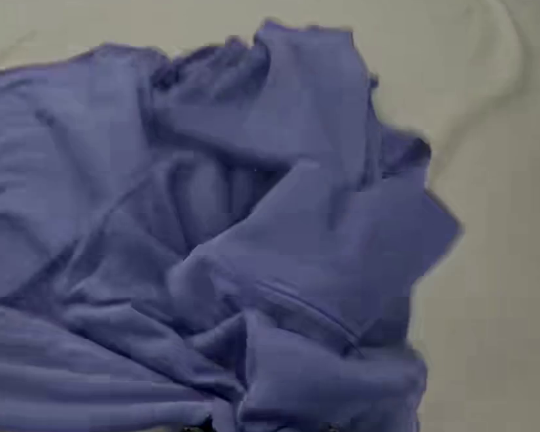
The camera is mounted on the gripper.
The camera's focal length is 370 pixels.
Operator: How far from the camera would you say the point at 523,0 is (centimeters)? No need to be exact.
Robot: Approx. 50 centimeters.
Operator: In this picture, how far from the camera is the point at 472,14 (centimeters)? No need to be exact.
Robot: Approx. 40 centimeters.
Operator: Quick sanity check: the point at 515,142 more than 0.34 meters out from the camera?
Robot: No.
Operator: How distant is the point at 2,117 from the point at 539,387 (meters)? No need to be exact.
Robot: Approx. 0.44 meters.
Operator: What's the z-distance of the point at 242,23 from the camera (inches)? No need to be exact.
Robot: Approx. 14 inches.
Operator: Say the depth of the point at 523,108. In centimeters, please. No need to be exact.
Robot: Approx. 27 centimeters.
